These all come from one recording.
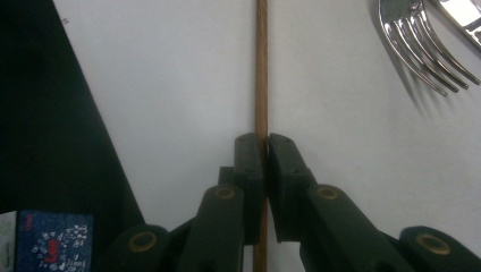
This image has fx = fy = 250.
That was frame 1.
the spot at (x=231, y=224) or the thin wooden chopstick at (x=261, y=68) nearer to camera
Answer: The spot at (x=231, y=224)
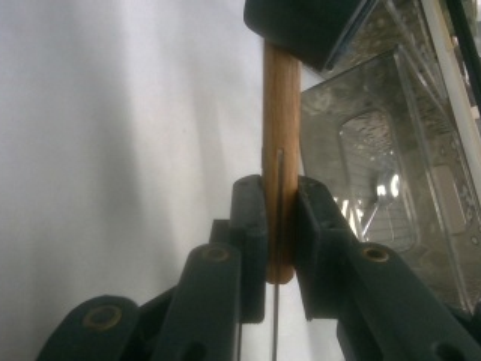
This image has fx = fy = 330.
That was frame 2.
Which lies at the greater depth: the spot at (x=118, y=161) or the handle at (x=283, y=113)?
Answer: The spot at (x=118, y=161)
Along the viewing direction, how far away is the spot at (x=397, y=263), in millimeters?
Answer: Approximately 64 millimetres
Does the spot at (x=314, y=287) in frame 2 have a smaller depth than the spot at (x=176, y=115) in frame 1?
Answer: Yes
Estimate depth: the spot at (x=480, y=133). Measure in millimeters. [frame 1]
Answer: Approximately 113 millimetres
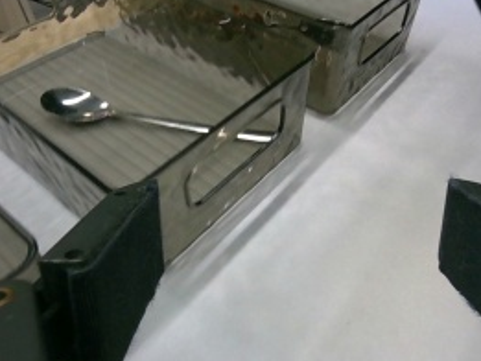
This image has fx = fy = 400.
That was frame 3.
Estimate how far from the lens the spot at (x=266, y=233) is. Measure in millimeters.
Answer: Approximately 249 millimetres
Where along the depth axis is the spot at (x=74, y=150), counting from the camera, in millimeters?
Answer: Approximately 300 millimetres
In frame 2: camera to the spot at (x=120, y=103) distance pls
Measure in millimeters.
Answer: Approximately 123 millimetres
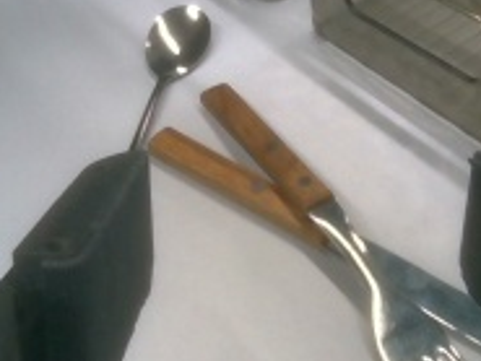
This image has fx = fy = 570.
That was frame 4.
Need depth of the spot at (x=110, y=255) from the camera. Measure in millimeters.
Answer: Approximately 78 millimetres
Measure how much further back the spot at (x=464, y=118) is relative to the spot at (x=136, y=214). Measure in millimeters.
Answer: Approximately 150 millimetres
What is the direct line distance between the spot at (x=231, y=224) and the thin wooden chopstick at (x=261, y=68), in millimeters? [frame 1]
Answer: Approximately 81 millimetres
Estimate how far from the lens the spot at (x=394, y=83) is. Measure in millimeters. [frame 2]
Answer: Approximately 181 millimetres
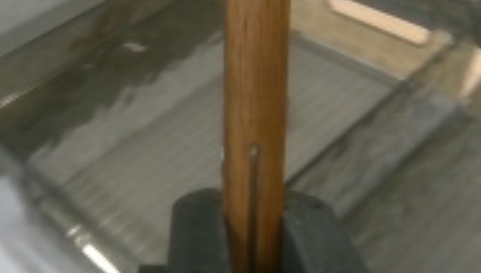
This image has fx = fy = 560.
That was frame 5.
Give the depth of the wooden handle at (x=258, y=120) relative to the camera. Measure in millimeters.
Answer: Approximately 83 millimetres
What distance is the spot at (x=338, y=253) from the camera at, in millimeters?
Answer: Approximately 79 millimetres
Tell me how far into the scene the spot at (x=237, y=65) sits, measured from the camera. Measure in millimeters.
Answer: Approximately 84 millimetres
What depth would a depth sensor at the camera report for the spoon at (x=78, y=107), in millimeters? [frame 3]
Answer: Approximately 308 millimetres
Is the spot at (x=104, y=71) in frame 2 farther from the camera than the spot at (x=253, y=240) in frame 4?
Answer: No
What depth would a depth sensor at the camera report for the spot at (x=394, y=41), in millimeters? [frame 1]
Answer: Approximately 118 millimetres
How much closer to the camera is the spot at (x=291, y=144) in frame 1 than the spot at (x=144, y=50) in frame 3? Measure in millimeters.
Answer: 294 millimetres
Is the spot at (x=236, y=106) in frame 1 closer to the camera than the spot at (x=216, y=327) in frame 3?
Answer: Yes
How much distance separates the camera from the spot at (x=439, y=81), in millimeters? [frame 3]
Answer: Approximately 348 millimetres
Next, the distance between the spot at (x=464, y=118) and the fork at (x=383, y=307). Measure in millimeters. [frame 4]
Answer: Approximately 94 millimetres
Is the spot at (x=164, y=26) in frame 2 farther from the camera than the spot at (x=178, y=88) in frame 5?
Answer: No
